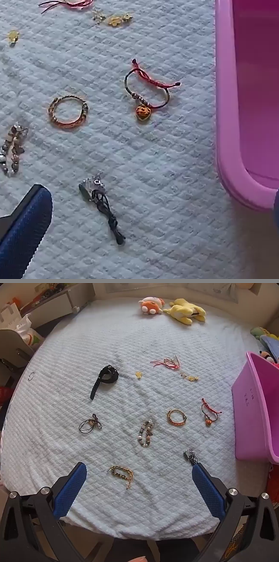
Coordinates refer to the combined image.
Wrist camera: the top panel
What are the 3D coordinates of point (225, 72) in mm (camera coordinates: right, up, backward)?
(67, 52, -219)

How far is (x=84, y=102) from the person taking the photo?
42.3cm

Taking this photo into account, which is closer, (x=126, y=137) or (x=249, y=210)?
(x=249, y=210)

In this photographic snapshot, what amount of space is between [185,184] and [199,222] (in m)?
0.053

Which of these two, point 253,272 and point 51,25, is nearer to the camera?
point 253,272

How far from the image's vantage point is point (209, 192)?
0.372 metres

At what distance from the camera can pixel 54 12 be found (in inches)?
19.24

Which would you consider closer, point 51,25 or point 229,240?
point 229,240

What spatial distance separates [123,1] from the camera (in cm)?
47.6

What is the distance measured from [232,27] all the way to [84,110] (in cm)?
25.2

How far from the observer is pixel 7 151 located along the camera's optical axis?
1.396 ft

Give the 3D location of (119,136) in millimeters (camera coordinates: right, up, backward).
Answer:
(-27, 4, -408)

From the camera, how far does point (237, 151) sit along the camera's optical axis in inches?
7.85

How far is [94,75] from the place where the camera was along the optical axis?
1.439ft

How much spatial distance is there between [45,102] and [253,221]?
0.341m

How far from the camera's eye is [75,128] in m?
0.416

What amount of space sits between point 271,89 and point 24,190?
1.276 ft
